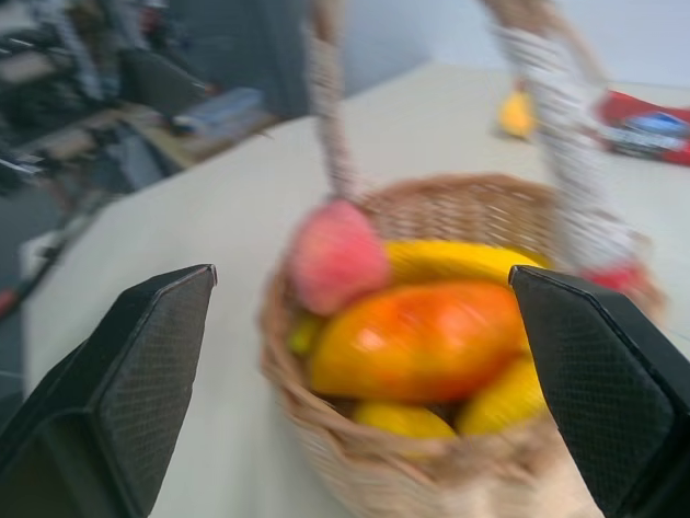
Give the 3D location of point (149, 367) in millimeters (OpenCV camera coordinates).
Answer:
(-30, 17, 66)

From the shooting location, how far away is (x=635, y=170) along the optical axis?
43.5cm

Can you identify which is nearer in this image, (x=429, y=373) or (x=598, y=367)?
(x=598, y=367)

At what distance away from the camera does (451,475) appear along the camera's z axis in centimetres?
13.4

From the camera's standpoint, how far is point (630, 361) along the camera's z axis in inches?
2.47

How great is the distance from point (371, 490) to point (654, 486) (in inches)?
4.78

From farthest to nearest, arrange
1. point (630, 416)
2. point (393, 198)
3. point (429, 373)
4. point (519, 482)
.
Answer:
1. point (393, 198)
2. point (429, 373)
3. point (519, 482)
4. point (630, 416)

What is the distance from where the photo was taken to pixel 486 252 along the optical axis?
0.744 feet

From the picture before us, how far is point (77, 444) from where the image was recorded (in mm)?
54

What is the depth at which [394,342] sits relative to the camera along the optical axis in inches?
7.85

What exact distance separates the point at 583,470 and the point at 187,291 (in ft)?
0.259

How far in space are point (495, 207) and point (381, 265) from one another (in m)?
0.097

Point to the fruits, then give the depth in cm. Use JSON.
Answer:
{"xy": [416, 341], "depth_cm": 19.7}

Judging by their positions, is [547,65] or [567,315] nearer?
[567,315]

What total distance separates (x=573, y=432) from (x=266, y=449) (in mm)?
217

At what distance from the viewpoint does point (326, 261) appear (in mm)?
222

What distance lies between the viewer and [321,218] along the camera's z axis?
0.771 feet

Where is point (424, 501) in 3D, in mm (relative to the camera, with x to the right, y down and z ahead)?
(27, 82, 147)
